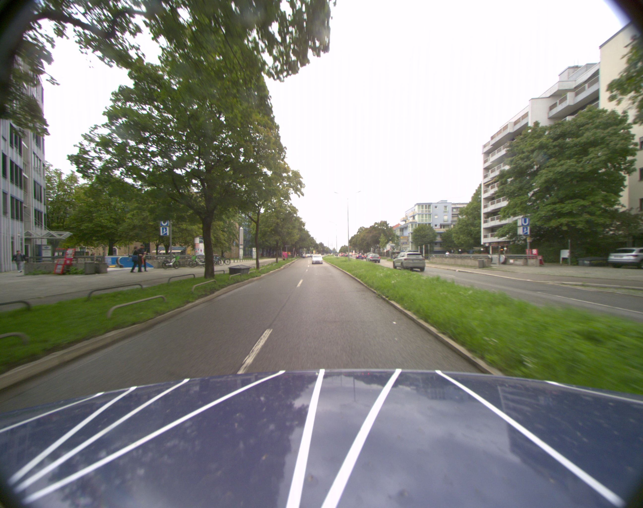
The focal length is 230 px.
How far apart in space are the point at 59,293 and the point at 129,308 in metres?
4.38

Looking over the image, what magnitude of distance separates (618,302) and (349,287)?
848 cm

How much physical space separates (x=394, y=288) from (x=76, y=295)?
1113 centimetres

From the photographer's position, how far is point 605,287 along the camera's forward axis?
949 centimetres

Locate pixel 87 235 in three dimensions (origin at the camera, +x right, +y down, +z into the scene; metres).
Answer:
(-34.41, -3.13, 33.07)

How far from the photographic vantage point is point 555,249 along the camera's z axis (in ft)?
70.2

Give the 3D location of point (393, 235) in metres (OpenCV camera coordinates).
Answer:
(23.92, -7.22, 76.45)

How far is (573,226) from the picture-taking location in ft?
69.8

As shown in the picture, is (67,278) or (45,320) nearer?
(45,320)

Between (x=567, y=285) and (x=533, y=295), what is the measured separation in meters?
4.72

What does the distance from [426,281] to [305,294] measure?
483 centimetres

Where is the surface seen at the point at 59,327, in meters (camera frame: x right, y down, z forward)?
(-5.73, 1.55, 4.92)

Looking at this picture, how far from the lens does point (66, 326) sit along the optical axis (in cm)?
503

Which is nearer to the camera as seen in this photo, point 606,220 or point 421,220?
point 606,220

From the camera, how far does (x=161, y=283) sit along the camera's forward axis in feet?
36.2

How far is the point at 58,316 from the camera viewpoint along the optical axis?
570 centimetres

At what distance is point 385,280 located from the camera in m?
9.53

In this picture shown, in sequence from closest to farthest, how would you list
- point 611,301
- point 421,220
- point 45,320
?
1. point 45,320
2. point 611,301
3. point 421,220

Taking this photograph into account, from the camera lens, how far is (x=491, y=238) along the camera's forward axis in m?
39.9

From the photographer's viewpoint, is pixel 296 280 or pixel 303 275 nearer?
pixel 296 280

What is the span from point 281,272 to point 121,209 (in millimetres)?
32978

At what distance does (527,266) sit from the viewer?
1843 cm

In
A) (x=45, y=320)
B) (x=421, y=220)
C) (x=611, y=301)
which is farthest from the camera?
(x=421, y=220)
